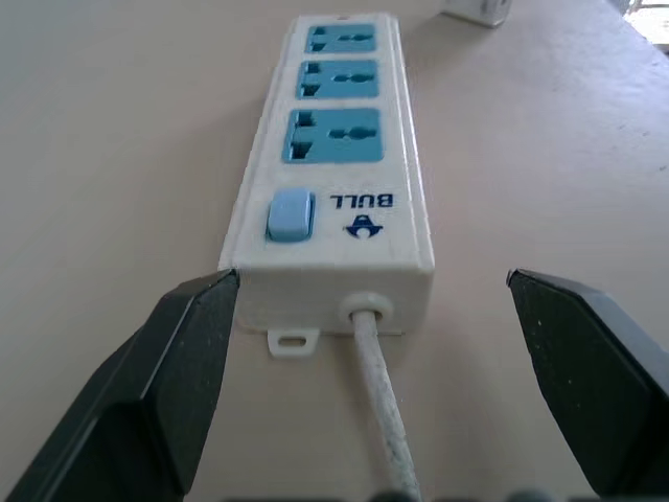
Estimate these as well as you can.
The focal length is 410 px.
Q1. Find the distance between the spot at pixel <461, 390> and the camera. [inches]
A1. 4.6 in.

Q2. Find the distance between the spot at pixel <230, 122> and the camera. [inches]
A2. 8.7 in.

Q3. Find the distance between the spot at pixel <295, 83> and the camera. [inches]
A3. 6.6 in.

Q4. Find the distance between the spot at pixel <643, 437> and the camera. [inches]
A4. 2.4 in.

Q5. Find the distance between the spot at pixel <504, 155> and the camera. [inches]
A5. 7.6 in.

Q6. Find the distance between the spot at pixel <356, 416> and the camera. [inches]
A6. 4.5 in.

